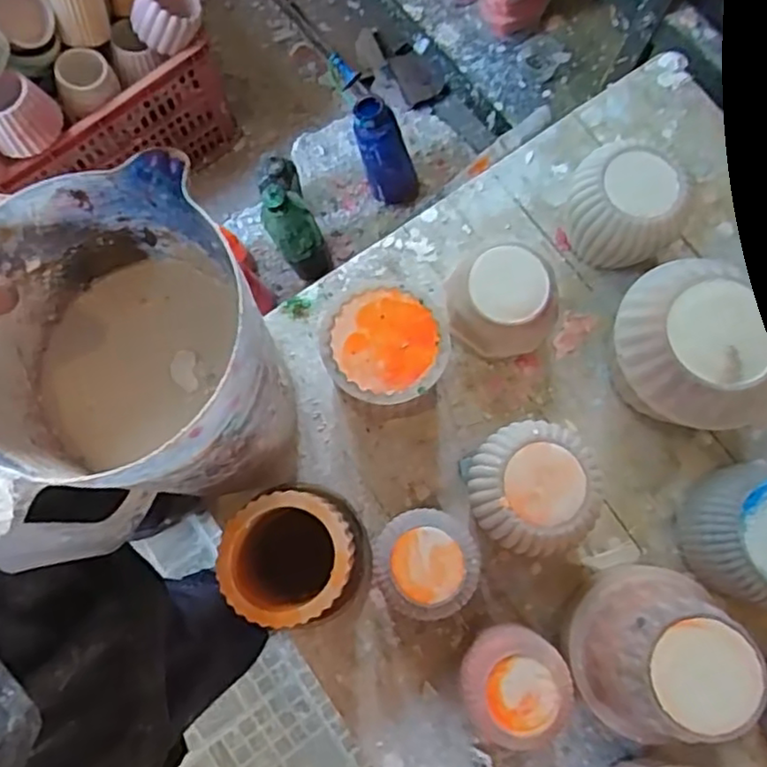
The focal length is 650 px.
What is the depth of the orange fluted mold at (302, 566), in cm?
47.4
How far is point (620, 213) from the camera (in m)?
0.503
